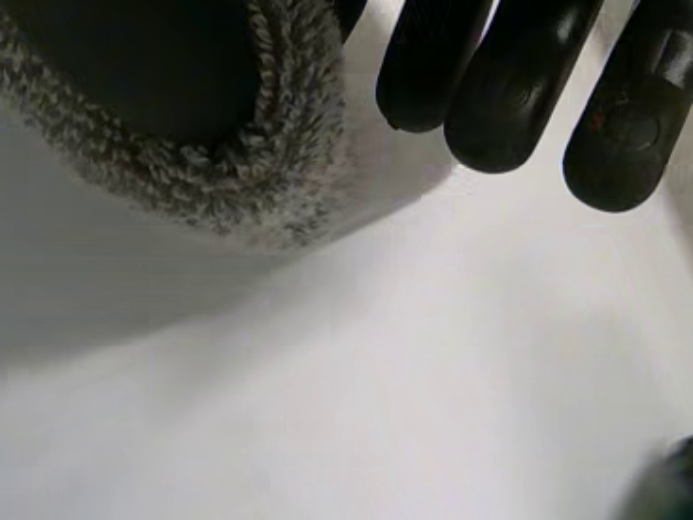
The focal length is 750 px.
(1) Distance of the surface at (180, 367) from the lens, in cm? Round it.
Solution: approximately 18 cm
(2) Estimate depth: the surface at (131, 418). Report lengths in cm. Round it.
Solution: approximately 17 cm
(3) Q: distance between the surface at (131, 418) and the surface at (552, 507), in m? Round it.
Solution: approximately 0.18 m
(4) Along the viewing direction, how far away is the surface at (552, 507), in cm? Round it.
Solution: approximately 28 cm
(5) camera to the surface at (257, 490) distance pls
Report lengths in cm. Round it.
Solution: approximately 19 cm
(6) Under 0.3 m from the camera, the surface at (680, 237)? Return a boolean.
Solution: false
